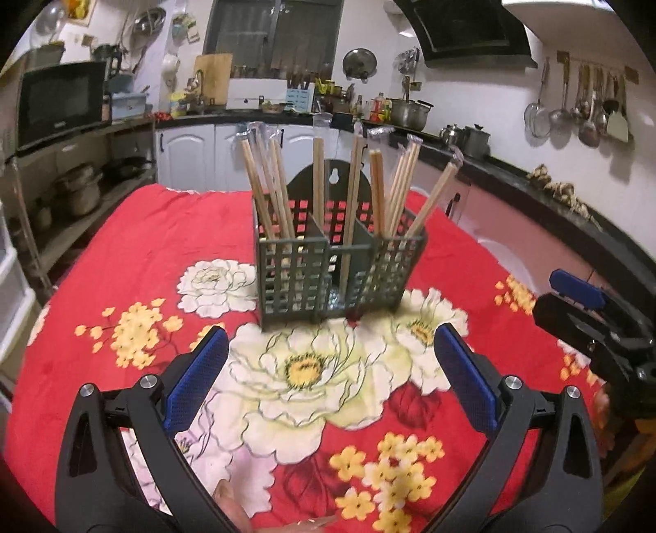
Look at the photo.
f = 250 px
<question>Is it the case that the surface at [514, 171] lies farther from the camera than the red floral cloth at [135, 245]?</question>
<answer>Yes.</answer>
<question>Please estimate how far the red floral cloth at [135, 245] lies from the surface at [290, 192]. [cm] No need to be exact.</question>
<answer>My estimate is 29 centimetres.</answer>
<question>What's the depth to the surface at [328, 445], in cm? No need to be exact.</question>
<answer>16 centimetres from the camera.</answer>
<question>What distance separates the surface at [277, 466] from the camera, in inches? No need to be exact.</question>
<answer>The camera is 5 inches from the surface at [277, 466].</answer>
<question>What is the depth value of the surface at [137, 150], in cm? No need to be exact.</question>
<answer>It's roughly 120 centimetres from the lens.</answer>
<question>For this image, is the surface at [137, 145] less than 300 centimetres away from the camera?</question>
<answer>Yes.</answer>
